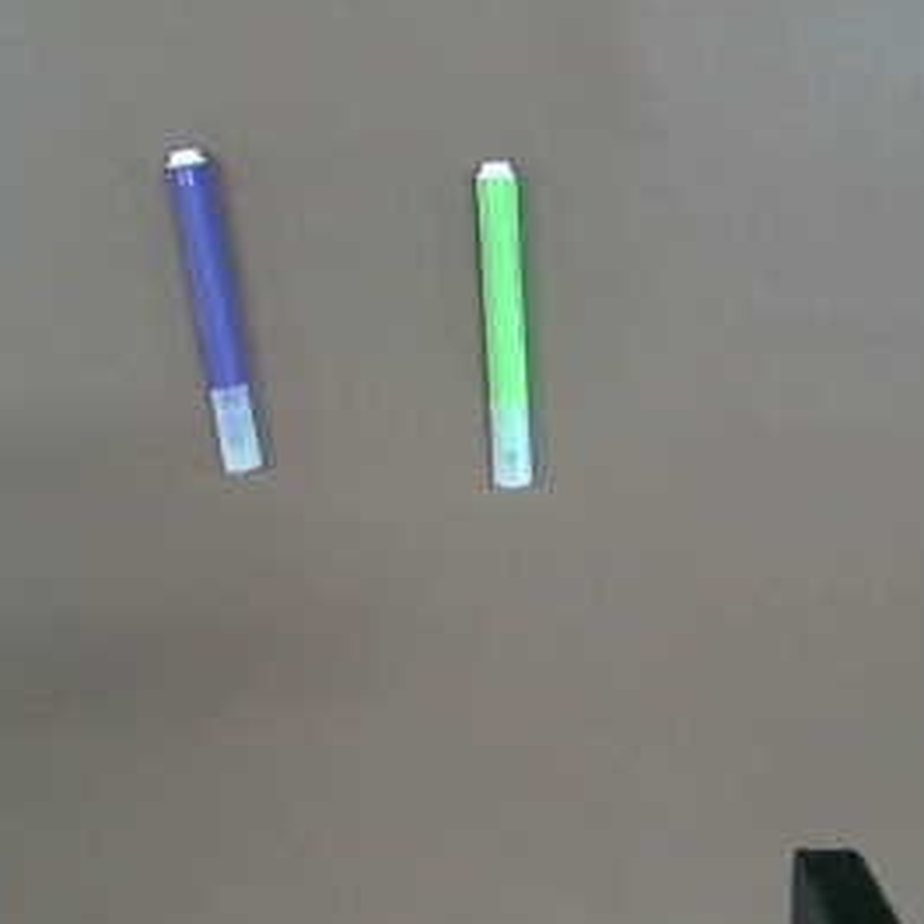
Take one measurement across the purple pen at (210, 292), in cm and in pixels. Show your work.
Actual size: about 13.3 cm
Edges: (186, 150), (241, 471)
Apparent size = sqrt((241 - 186)^2 + (471 - 150)^2) = 326 px
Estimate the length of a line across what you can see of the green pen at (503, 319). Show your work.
Actual size: about 13.4 cm
Edges: (496, 162), (512, 487)
Apparent size = sqrt((512 - 496)^2 + (487 - 162)^2) = 325 px
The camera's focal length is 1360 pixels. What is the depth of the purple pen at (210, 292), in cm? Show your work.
Distance from the camera = focal length * actual size / apparent size = 1360 * 13.3 / 326 = 55.5 cm
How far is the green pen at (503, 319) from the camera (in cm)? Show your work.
Distance from the camera = focal length * actual size / apparent size = 1360 * 13.4 / 325 = 56.1 cm
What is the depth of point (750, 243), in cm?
55.4
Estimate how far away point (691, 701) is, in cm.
58.1
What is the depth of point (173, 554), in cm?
57.1
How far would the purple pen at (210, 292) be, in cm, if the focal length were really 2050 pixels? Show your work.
Distance from the camera = focal length * actual size / apparent size = 2050 * 13.3 / 326 = 83.6 cm
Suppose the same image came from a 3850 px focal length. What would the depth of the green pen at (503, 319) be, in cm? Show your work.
Distance from the camera = focal length * actual size / apparent size = 3850 * 13.4 / 325 = 158.7 cm
